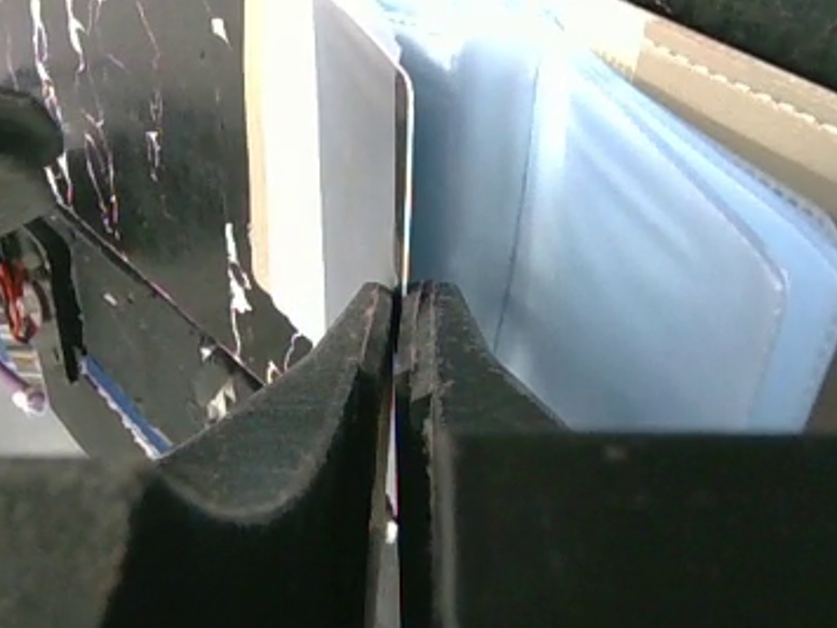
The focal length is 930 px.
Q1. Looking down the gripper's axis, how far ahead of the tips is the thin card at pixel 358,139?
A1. 0.028 meters.

